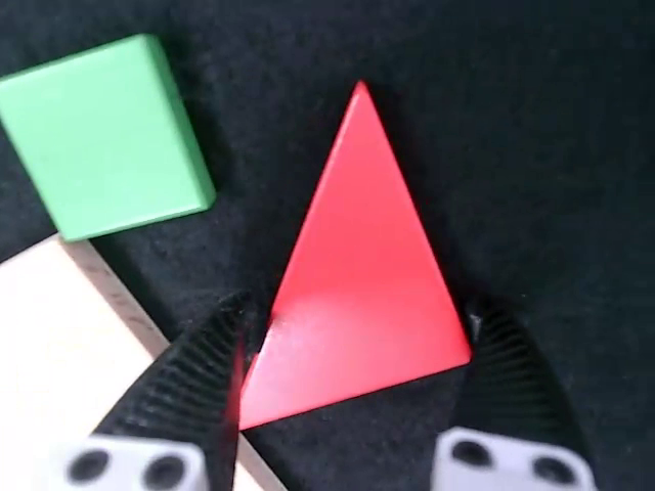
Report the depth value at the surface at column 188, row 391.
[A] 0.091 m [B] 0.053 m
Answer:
A
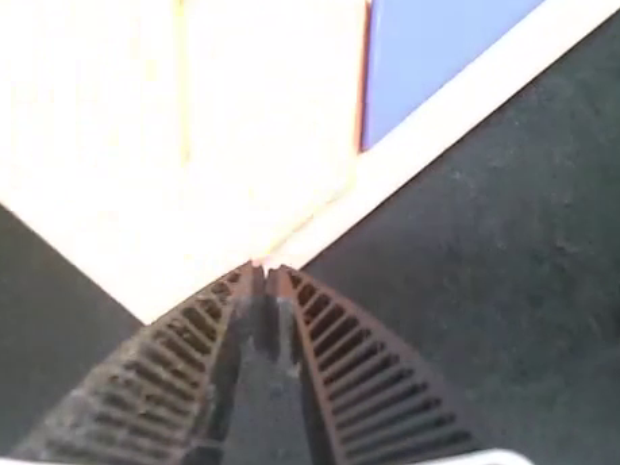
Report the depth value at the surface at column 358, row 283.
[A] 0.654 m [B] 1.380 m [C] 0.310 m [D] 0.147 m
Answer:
D
